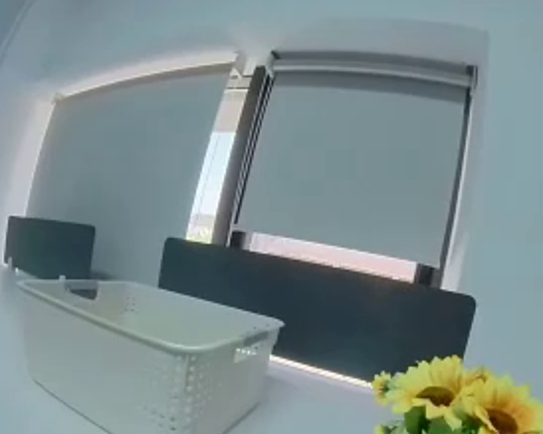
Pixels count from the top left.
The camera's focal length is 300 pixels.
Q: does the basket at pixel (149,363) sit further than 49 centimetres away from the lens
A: No
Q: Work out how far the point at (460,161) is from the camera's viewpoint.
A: 83.2 centimetres
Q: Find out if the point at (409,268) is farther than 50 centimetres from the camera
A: Yes
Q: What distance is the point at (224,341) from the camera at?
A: 29.4 centimetres
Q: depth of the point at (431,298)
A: 53.3 centimetres
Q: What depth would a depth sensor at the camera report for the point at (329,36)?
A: 97.6 centimetres
